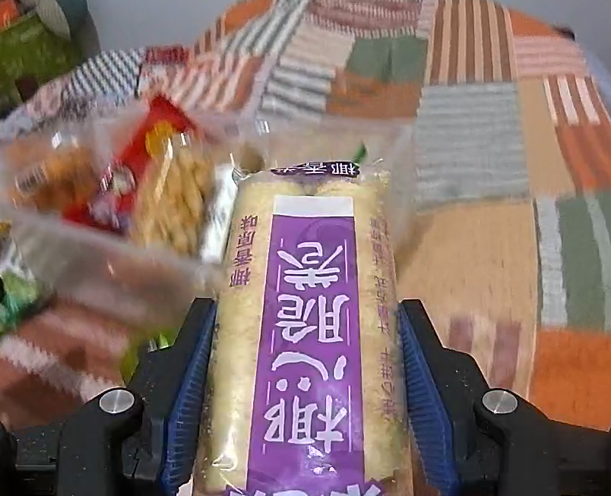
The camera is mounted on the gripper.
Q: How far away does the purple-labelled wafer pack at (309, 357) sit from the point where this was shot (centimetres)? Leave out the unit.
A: 9.9
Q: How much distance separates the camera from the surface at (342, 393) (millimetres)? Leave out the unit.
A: 93
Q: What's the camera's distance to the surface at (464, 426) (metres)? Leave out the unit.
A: 0.075
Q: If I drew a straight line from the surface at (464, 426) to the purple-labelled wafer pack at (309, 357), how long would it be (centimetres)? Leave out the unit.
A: 3.7
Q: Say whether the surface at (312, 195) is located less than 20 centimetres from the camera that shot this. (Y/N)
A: Y
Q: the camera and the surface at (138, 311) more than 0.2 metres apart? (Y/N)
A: Y
